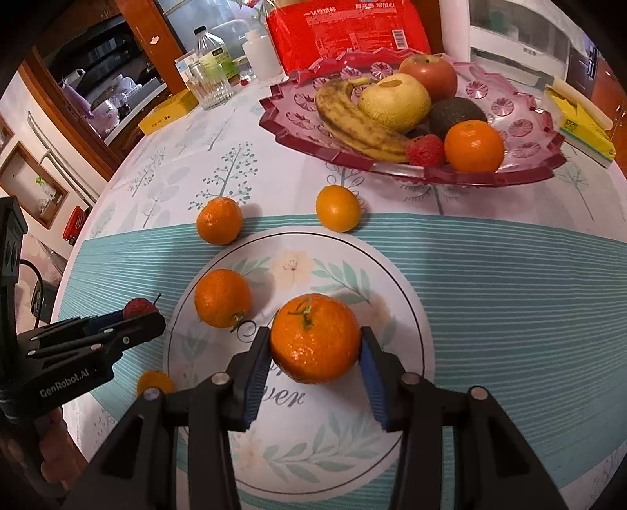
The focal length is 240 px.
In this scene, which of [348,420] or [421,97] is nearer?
[348,420]

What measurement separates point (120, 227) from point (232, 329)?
0.29 m

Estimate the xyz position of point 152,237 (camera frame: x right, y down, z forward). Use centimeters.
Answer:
(-19.4, -3.8, 23.7)

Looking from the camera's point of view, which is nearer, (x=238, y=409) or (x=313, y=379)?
(x=238, y=409)

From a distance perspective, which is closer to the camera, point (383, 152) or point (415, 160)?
point (415, 160)

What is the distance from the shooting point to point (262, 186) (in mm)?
220

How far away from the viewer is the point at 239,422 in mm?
63

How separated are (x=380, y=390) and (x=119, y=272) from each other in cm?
31.7

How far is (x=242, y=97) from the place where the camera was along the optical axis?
0.37 meters

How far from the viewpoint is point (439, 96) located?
0.17 meters

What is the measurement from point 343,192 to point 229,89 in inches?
17.08

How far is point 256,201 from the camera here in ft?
0.70

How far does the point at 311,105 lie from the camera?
204 millimetres

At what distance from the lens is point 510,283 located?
12.7 centimetres

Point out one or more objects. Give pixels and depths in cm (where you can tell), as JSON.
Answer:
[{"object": "circle", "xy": [341, 432], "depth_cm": 11.9}, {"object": "red fruit", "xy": [137, 308], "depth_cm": 14.5}, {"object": "banana", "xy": [353, 122], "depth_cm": 16.9}, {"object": "stemmed mandarin", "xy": [314, 337], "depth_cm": 9.9}, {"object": "dish", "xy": [521, 173]}]

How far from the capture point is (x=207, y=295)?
5.40 inches

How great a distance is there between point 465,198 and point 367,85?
175 mm

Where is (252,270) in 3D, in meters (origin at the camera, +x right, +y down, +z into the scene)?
(-0.048, 0.000, 0.181)
